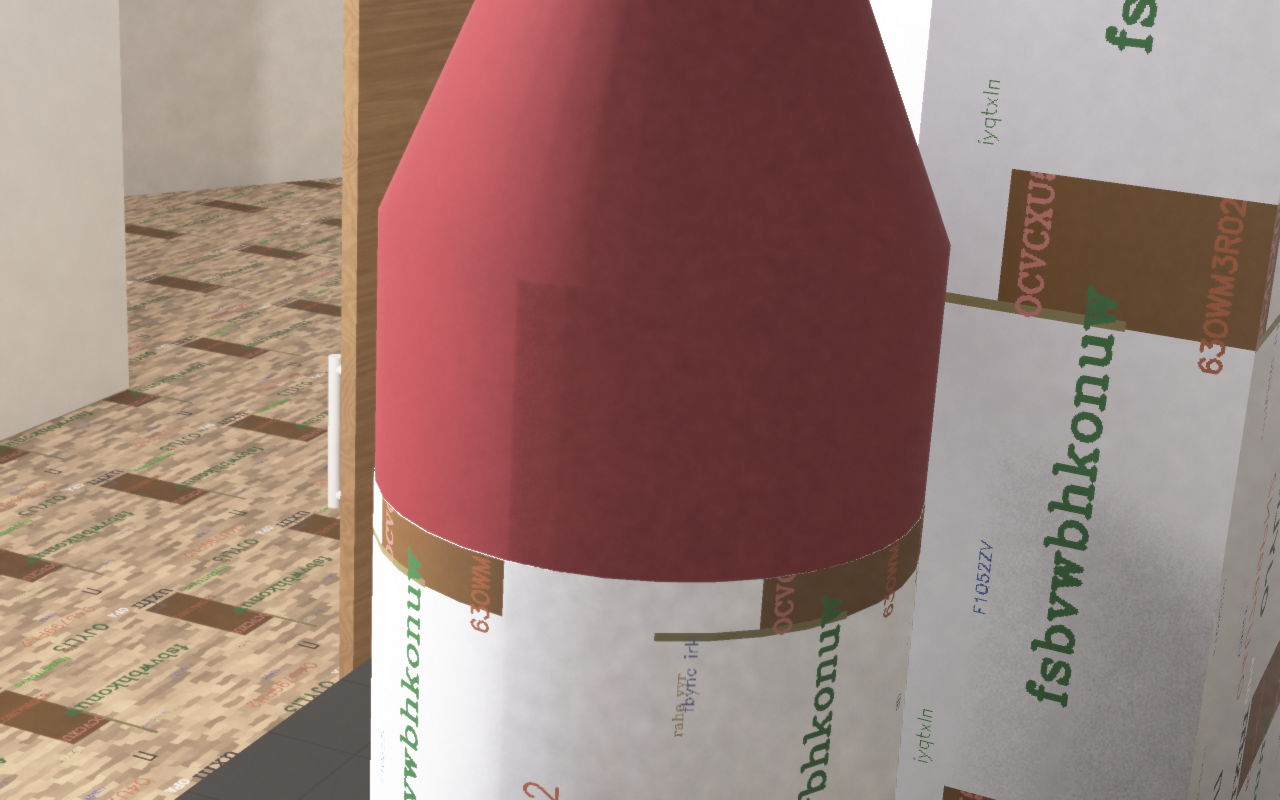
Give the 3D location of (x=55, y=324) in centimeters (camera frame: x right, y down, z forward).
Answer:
(-75.0, -9.7, 256.0)

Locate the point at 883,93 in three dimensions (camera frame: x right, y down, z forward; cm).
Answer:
(3.0, -3.8, 24.8)

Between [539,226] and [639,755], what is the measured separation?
6.7 centimetres

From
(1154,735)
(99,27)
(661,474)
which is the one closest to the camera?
(661,474)

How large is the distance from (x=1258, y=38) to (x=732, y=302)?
0.09m

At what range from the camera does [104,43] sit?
2.56 metres

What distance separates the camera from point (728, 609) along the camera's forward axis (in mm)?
244

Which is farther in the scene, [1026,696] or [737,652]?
[1026,696]

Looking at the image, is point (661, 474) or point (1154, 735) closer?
point (661, 474)

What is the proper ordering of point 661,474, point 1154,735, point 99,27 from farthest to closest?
point 99,27
point 1154,735
point 661,474

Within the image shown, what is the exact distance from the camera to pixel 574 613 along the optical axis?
244 millimetres

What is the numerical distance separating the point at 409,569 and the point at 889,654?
6.4cm

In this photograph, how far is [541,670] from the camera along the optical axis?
24.7 cm

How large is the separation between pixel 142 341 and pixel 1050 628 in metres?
2.77

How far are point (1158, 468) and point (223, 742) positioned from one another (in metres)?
1.59

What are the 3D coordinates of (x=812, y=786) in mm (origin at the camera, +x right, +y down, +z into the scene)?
(22, 50, 258)

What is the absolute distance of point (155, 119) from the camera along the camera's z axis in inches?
152.14

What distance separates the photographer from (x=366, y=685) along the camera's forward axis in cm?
54.6

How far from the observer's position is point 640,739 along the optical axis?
0.813 ft

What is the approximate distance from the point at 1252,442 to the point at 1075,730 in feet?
0.17

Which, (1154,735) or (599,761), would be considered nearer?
(599,761)

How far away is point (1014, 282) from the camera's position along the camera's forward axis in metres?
0.29

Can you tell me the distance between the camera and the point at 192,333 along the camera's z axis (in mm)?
3005
